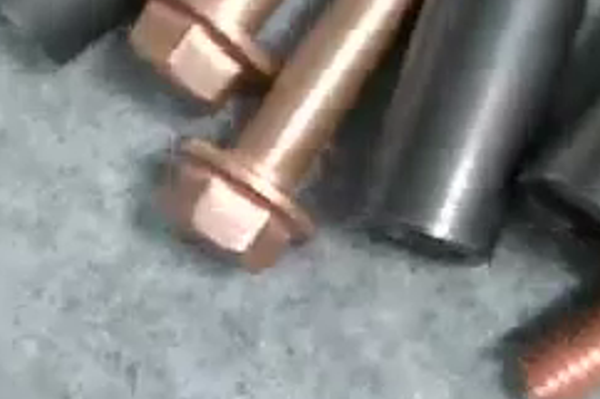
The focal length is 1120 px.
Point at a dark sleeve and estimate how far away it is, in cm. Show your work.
Position in the image: (479, 90)
Edge pixels: (402, 69), (536, 120)
Apparent size = sqrt((536 - 402)^2 + (120 - 69)^2) = 143 px
Real size: about 1.6 cm
Depth = focal length * real size / apparent size = 1120 * 1.6 / 143 = 12.5 cm
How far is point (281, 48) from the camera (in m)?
0.143
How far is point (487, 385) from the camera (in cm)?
13.1
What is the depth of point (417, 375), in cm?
13.4
